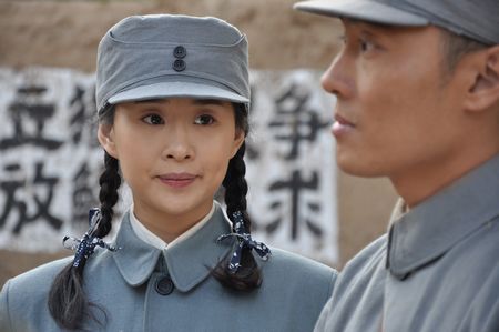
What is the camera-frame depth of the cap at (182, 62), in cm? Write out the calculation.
Opposite edges: (96, 64), (248, 56)
Physical size parallel to the image plane ~ 18.7 cm
Apparent size = sqrt((248 - 96)**2 + (64 - 56)**2) = 152 px
Focal length ~ 2170 px
Distance from the camera = focal length * physical size / apparent size = 2170 * 18.7 / 152 = 267.0 cm
